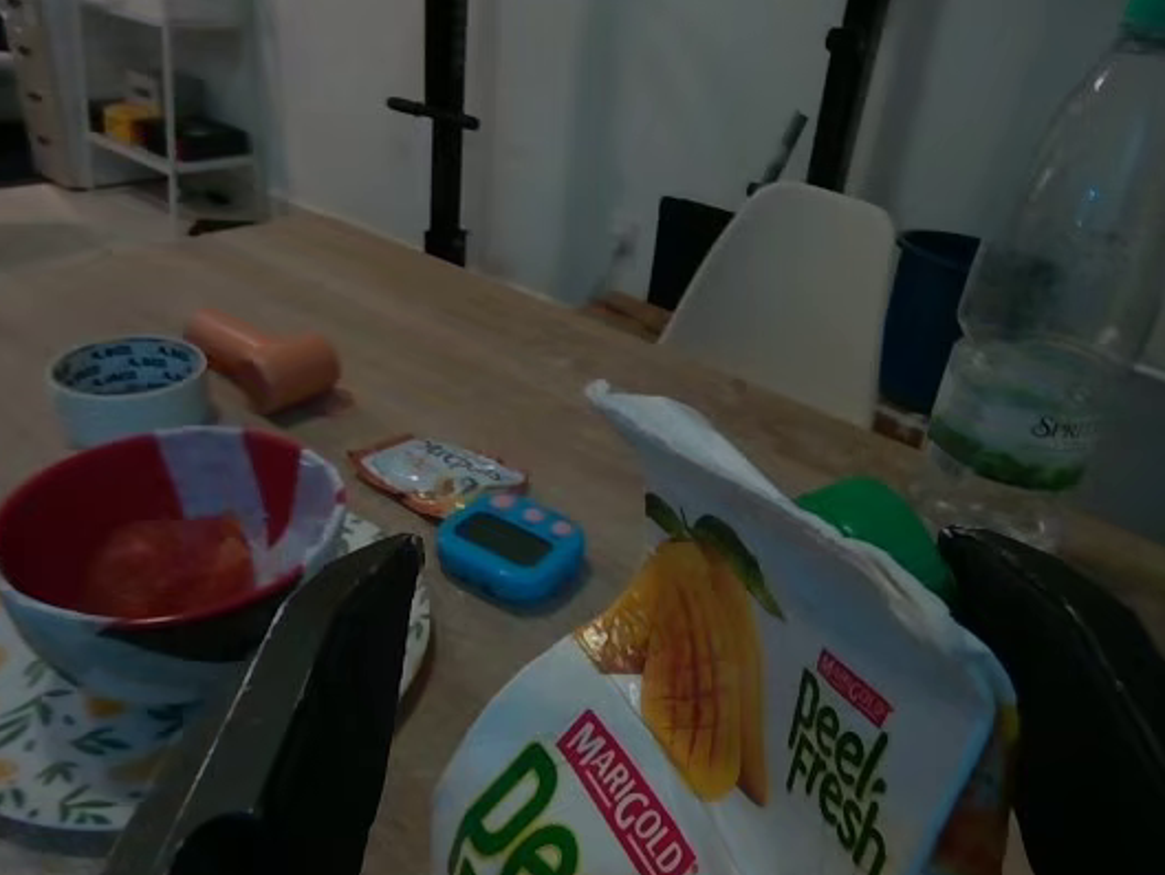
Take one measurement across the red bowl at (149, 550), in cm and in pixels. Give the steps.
True span ≈ 12.4 cm
Edges: (54, 664), (251, 430)
Apparent span = √((251 − 54)² + (664 − 430)²) = 306 px
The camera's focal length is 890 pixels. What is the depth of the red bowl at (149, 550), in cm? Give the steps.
Distance from the camera = focal length × true span ÷ apparent span = 890 × 12.4 ÷ 306 = 36.1 cm
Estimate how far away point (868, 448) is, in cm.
61.3
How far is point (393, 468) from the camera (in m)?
0.506
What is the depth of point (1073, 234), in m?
0.390
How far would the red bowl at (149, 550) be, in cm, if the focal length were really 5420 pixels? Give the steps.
Distance from the camera = focal length × true span ÷ apparent span = 5420 × 12.4 ÷ 306 = 219.6 cm
